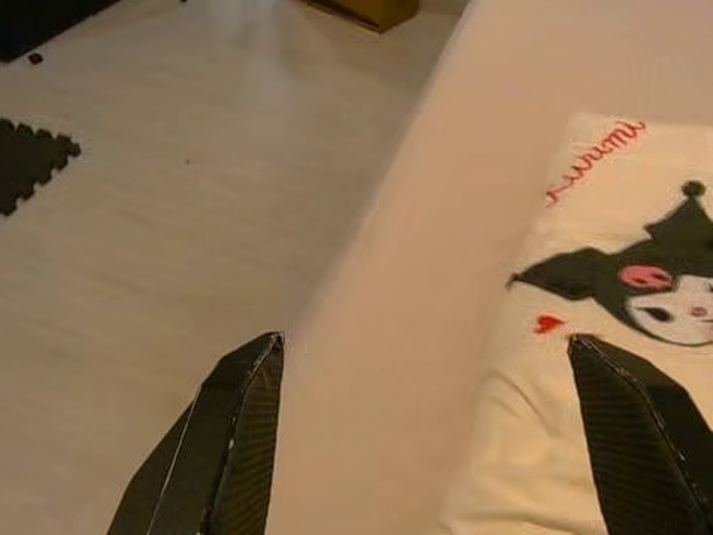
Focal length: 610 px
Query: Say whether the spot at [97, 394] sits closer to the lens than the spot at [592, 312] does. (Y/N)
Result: N
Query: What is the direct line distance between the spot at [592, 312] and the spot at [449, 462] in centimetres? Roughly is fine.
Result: 16
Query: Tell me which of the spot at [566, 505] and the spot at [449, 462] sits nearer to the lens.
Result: spot at [566, 505]
